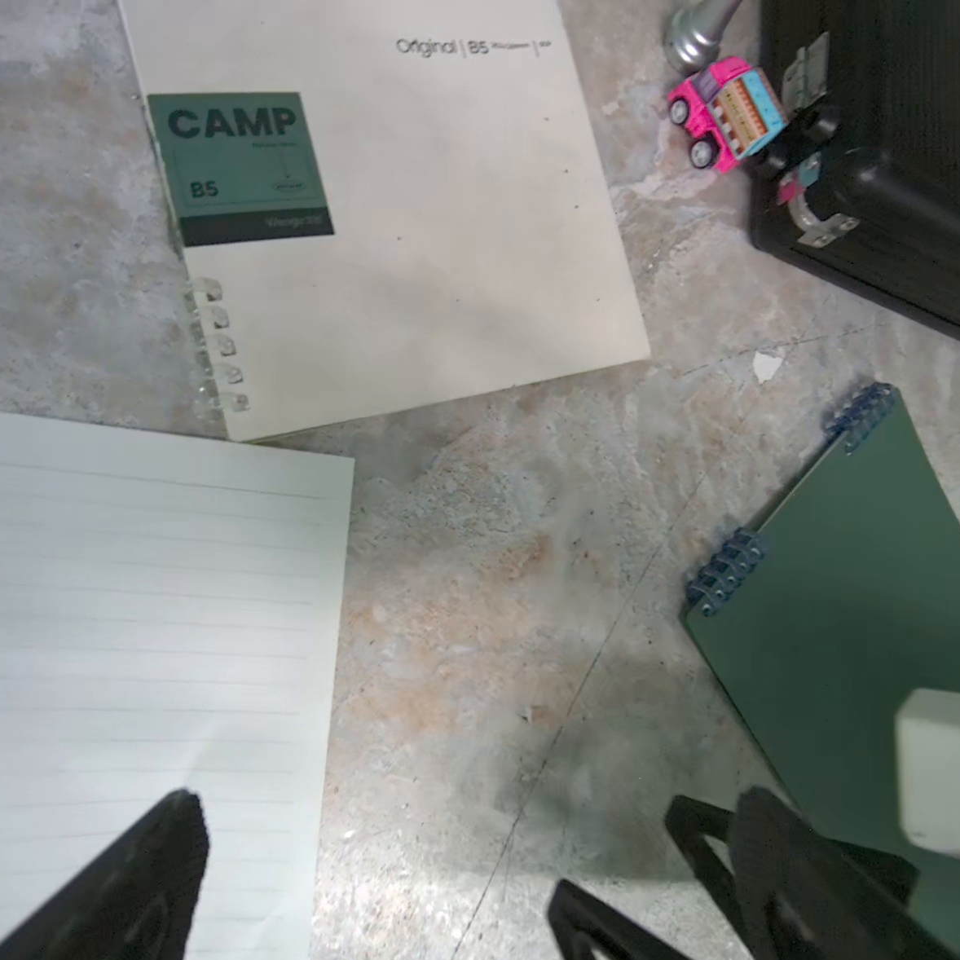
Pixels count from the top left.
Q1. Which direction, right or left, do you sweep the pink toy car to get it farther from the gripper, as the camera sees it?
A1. Right.

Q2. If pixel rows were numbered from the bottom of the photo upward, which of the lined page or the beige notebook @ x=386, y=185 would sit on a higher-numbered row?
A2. The beige notebook.

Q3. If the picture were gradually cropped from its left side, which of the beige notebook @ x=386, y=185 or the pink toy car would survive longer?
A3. The pink toy car.

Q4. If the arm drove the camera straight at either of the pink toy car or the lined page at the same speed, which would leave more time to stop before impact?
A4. The pink toy car.

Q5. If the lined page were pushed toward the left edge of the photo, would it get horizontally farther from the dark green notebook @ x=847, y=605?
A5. Yes.

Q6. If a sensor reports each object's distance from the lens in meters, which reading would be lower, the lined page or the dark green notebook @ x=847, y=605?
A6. The lined page.

